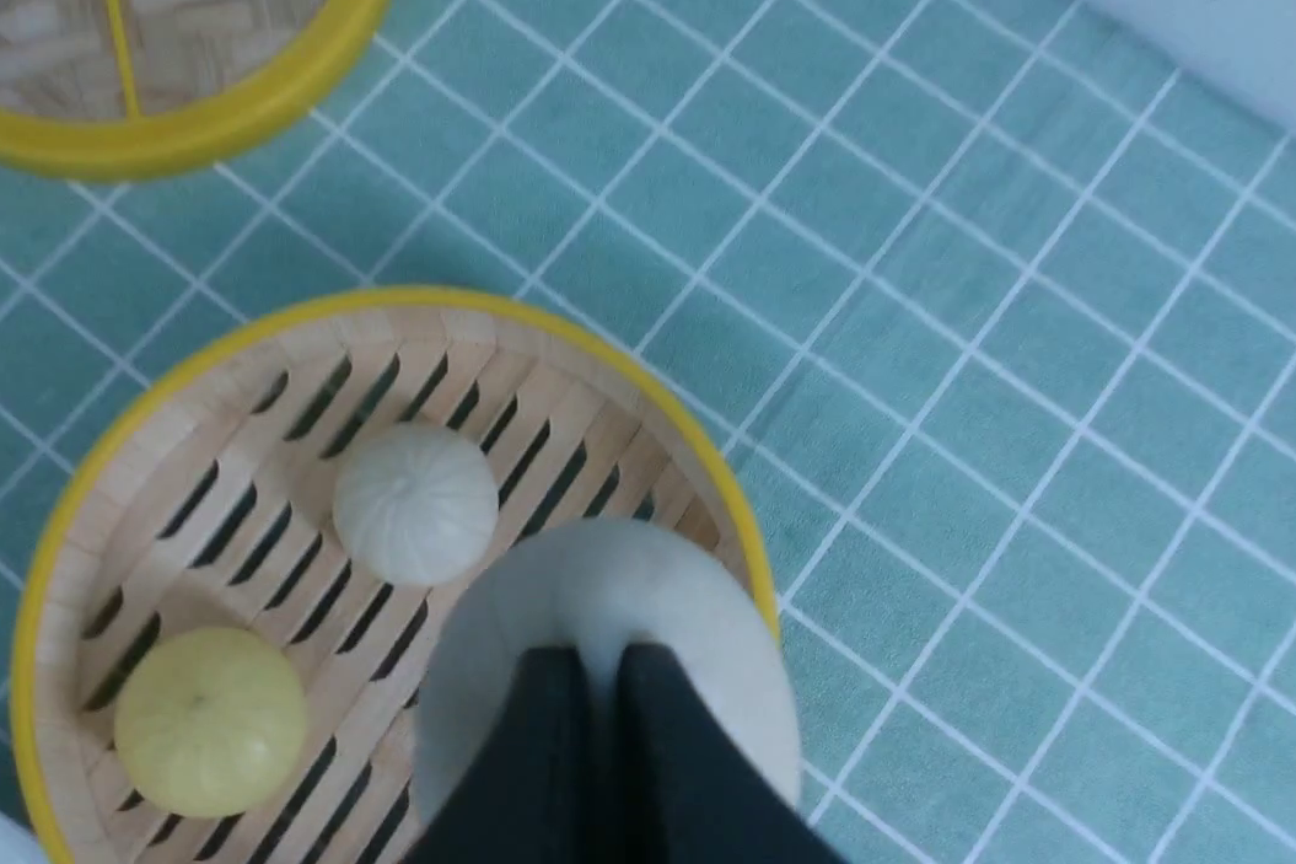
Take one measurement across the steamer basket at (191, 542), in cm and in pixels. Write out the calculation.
True span ≈ 21.5 cm
Opposite edges: (21, 781), (656, 382)
Span in the image = √((656 − 21)² + (781 − 382)²) = 750 px
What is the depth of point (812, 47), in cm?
44.5
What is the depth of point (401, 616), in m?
0.365
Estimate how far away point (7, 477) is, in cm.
40.3
